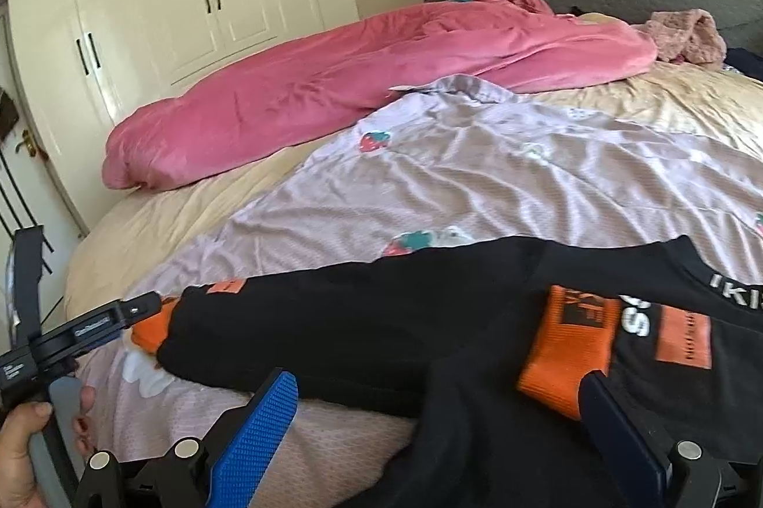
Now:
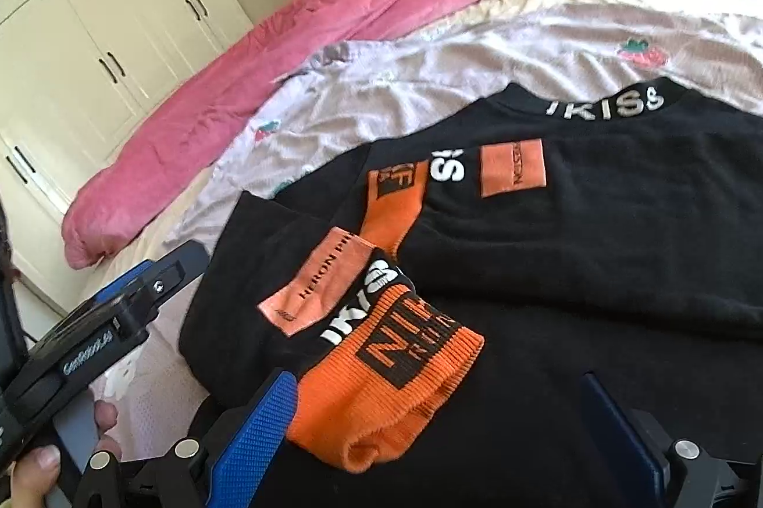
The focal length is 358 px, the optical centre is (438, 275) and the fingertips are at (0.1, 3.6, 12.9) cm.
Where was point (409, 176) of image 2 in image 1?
[599, 314]
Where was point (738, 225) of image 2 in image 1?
out of view
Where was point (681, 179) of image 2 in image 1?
out of view
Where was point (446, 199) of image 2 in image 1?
[630, 354]
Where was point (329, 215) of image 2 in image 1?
[493, 309]
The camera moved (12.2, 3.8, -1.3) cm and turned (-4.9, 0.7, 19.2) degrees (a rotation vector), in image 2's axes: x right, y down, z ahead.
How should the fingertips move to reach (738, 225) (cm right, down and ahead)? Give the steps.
Match in image 1: out of view, so can't triangulate
Depth by eye ≈ 13.8 cm
Right of the camera ≈ 15.9 cm
Down from the camera ≈ -2.7 cm
From the fingertips = (right, down, depth) - fingertips = (15.9, -2.7, 13.8) - (0.1, 3.6, 12.9) = (15.8, -6.3, 0.9) cm
Between the fingers? no
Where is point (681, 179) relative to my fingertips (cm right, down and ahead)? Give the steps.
Match in image 1: out of view, so can't triangulate
Depth by eye ≈ 16.6 cm
Right of the camera ≈ 14.0 cm
Down from the camera ≈ -5.5 cm
From the fingertips = (right, down, depth) - fingertips = (14.0, -5.5, 16.6) - (0.1, 3.6, 12.9) = (13.9, -9.1, 3.7) cm
Between the fingers? no
